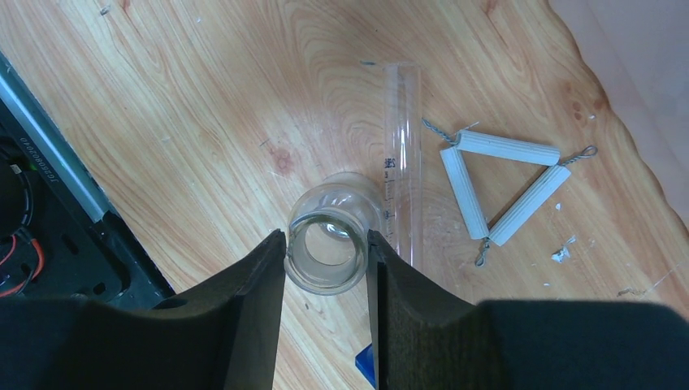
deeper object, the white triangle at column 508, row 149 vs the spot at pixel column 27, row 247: The spot at pixel column 27, row 247
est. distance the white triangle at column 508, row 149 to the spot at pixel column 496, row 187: 25 mm
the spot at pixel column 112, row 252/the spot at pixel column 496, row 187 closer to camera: The spot at pixel column 496, row 187
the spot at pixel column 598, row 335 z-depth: 32 mm
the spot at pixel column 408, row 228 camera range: 211 mm
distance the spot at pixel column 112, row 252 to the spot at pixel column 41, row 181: 63 mm
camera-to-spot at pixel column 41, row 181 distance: 226 mm
